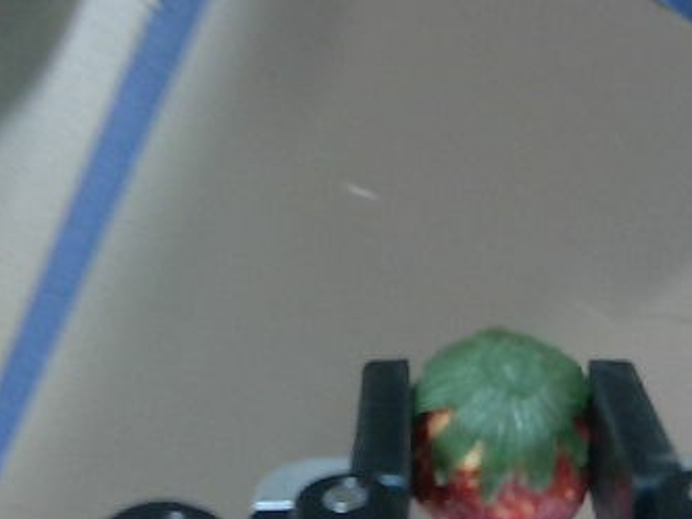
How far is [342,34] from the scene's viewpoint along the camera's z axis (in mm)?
192

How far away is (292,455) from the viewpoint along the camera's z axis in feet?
0.838

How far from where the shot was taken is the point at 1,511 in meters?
0.287

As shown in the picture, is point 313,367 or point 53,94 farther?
point 313,367

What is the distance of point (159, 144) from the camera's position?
0.701ft

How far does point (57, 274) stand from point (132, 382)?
0.112 ft

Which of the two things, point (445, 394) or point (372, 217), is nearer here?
point (445, 394)

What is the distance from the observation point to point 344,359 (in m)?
0.235

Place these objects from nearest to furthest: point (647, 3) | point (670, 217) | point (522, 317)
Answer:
point (647, 3)
point (670, 217)
point (522, 317)

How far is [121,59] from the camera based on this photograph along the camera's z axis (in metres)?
0.204

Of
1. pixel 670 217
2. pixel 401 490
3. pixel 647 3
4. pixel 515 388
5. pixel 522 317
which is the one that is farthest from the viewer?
pixel 522 317

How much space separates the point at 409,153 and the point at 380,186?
0.035 ft

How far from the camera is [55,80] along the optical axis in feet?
0.687

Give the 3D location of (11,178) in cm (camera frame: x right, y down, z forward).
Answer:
(-7.5, -1.9, 22.5)

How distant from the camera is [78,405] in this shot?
0.852 ft

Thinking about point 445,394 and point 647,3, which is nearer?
point 445,394

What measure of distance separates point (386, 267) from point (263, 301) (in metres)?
0.031

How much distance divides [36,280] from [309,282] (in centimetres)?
6.7

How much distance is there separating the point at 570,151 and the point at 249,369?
0.097m

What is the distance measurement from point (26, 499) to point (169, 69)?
0.463ft

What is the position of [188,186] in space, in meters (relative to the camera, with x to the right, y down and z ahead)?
(-0.034, -0.016, 0.218)

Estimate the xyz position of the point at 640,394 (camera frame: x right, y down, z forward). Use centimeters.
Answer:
(4.3, 2.0, 14.0)

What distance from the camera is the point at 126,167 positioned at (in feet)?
0.716
